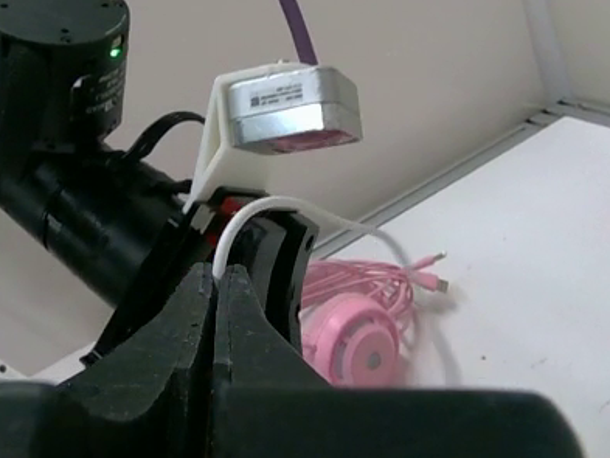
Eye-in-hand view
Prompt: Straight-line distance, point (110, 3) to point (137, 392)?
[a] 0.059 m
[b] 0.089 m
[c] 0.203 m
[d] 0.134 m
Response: c

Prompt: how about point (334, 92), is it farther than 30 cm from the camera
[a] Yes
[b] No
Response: b

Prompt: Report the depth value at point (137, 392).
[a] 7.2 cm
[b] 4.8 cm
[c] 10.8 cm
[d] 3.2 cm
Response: a

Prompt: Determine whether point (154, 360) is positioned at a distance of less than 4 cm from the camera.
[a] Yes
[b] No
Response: b

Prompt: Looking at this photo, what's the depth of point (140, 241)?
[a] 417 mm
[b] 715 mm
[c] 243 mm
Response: c

